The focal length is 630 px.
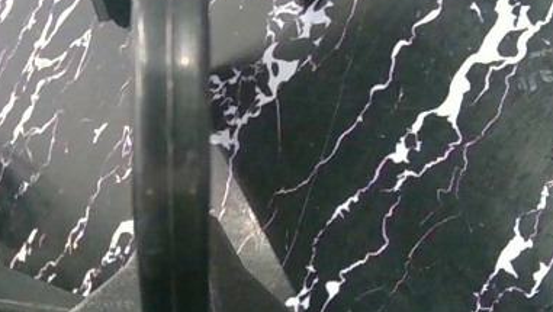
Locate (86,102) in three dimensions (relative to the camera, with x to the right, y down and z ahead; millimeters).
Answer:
(-140, -39, 449)

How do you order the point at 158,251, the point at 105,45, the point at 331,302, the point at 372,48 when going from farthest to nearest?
the point at 105,45 > the point at 372,48 > the point at 331,302 > the point at 158,251

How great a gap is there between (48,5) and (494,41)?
38.2 centimetres

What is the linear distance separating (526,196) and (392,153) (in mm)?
61

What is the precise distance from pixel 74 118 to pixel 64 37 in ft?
0.271

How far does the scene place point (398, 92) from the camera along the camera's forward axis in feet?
1.008

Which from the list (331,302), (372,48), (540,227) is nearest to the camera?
(540,227)

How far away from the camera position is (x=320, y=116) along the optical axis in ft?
1.076

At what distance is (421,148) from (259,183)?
0.292 ft

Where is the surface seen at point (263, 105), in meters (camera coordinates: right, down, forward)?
(-0.008, -0.028, 0.352)

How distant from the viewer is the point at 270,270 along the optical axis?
318 millimetres

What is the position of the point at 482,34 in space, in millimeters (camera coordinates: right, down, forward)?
(90, -54, 292)

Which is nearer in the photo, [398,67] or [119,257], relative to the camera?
[398,67]

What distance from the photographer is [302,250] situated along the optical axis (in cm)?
31.1

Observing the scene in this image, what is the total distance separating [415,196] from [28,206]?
29.8cm

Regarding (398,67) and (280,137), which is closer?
(398,67)

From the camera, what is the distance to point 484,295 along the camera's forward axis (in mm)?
260

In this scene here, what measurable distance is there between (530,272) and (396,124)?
0.087 m

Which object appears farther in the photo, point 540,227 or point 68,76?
point 68,76

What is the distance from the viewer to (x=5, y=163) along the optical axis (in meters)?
0.490

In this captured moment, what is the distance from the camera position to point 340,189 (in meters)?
0.310

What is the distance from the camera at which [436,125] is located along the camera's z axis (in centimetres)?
29.2

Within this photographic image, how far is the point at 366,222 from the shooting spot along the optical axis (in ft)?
0.974
